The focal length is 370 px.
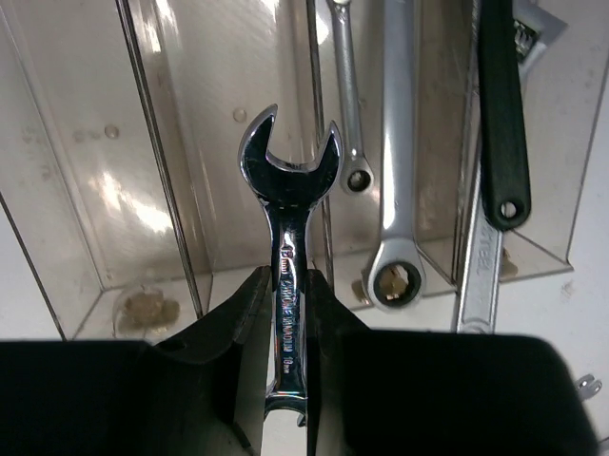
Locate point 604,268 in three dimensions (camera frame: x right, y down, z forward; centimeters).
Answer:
(27.4, 3.1, 33.1)

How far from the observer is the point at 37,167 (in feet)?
0.74

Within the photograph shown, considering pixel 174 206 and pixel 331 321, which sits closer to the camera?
pixel 331 321

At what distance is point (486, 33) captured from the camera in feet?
0.65

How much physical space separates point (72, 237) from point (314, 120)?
17.9 cm

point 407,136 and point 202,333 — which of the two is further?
point 407,136

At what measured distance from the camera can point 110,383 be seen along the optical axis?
0.03 metres

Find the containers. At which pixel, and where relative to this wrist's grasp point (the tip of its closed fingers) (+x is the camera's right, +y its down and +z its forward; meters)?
(152, 142), offset (-0.087, -0.074, 0.081)

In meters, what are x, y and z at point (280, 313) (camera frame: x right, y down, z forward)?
(-0.008, 0.032, 0.152)

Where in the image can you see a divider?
(322, 142)

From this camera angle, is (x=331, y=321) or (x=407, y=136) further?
(x=407, y=136)

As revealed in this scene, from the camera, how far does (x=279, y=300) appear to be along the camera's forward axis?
0.495ft

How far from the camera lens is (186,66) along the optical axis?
216 millimetres

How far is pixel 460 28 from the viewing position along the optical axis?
21.0 cm

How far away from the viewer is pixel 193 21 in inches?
8.20

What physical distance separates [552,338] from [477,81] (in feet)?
0.93

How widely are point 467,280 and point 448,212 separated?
0.07 m

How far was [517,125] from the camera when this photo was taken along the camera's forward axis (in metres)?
0.20

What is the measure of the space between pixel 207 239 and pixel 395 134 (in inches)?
5.63
